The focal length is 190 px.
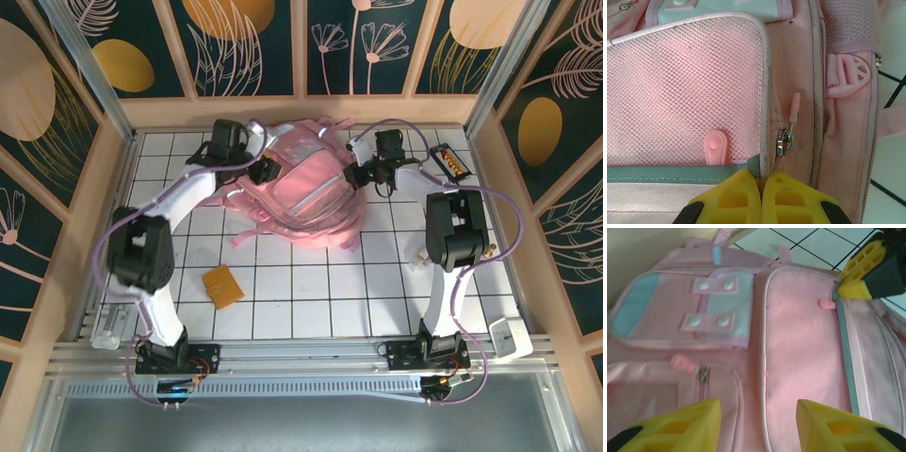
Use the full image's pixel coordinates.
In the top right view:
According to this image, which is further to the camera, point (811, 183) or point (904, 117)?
point (904, 117)

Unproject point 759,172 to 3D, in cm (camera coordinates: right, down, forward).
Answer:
(0.2, 2.7, 8.6)

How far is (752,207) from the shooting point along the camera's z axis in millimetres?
60

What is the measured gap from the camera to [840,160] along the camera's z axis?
123mm

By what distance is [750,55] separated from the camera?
0.10 m

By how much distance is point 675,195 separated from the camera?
0.341 feet

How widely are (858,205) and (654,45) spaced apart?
0.556ft

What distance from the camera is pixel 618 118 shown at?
0.12 m

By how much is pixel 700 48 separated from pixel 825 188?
122 millimetres

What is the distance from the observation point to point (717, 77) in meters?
0.11

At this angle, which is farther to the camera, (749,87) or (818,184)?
(818,184)

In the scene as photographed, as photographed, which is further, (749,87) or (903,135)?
(903,135)

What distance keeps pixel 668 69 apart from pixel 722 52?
1.49 inches

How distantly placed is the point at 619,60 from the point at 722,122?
0.09m

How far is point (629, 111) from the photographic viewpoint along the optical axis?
0.396 ft

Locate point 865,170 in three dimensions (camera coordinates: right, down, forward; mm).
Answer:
(70, 36, 118)

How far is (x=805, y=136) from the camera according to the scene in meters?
0.12
